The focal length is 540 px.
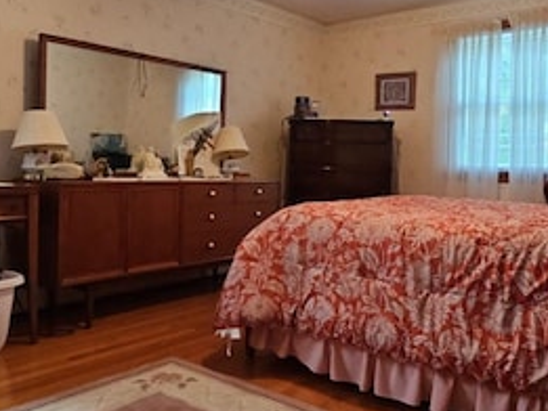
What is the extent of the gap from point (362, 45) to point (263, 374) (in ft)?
11.7

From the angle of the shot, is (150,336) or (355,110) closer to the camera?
(150,336)

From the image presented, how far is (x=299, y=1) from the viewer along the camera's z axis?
4663mm

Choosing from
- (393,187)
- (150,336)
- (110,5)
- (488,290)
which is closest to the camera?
(488,290)

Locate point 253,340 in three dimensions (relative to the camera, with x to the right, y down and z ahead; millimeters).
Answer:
(-84, 647, 2691)

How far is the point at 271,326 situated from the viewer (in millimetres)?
2581

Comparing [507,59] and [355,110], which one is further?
[355,110]

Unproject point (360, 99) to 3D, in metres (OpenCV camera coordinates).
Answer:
(0.86, -1.04, 5.17)

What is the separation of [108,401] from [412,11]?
400cm

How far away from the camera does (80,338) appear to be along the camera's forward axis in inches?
122

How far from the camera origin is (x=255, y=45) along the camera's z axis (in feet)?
15.7

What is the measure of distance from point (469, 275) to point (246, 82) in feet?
10.7

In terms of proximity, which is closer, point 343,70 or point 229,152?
point 229,152

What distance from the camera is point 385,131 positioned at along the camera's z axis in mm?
4639

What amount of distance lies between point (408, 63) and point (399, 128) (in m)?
0.59

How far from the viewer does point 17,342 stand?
3037 mm

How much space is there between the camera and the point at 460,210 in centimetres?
259

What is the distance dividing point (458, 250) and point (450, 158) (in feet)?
8.81

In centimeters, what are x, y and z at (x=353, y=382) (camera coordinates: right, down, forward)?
(36, 77, 240)

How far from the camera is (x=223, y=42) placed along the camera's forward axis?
4.52 meters

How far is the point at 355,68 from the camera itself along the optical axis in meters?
5.18

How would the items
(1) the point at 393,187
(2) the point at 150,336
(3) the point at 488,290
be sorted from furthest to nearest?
(1) the point at 393,187 > (2) the point at 150,336 > (3) the point at 488,290

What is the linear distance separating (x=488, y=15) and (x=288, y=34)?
1.80 meters
